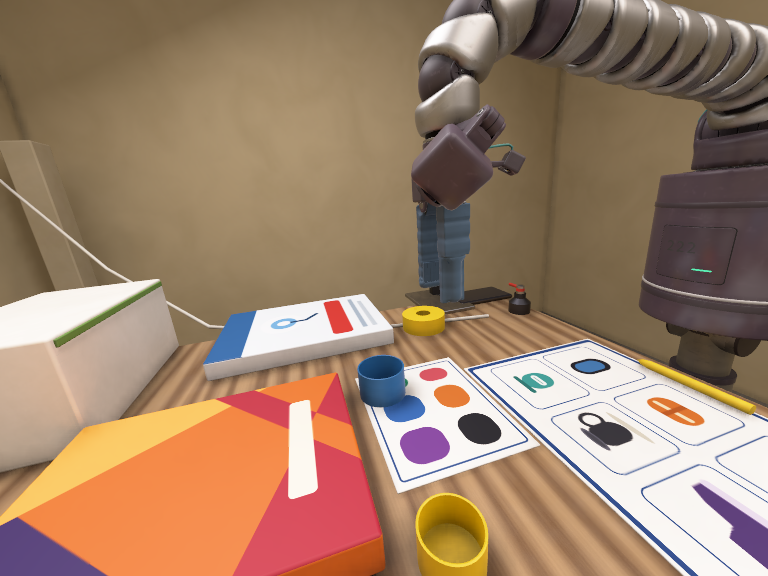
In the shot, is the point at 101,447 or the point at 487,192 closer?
the point at 101,447

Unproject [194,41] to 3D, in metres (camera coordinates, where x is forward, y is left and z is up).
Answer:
(1.669, 1.056, 1.373)

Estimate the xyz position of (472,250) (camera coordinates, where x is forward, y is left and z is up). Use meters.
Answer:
(2.505, -0.740, 0.313)

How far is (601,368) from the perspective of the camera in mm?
658

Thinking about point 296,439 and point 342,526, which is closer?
point 342,526

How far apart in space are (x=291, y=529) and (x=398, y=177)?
214.7 cm

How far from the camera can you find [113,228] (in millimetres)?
1774

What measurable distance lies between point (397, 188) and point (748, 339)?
1882 mm

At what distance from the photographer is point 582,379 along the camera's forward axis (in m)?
0.625

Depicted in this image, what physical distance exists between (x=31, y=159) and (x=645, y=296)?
2392 millimetres

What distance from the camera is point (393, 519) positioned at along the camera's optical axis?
1.253 ft

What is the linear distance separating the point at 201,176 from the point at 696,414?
7.541 ft

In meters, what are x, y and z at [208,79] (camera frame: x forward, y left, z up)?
(1.728, 1.012, 1.202)

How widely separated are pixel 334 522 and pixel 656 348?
97.65 inches

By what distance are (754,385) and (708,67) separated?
1974 mm

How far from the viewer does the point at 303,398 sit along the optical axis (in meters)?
0.547

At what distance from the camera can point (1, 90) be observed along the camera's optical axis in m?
1.483

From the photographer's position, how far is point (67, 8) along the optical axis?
1.500 m

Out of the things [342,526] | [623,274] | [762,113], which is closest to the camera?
[342,526]

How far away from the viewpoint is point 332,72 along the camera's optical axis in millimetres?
1896

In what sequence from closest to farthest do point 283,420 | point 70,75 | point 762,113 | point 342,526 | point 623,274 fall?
point 342,526 → point 283,420 → point 762,113 → point 70,75 → point 623,274

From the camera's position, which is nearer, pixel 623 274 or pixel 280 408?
pixel 280 408

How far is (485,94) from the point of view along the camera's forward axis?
220.9cm
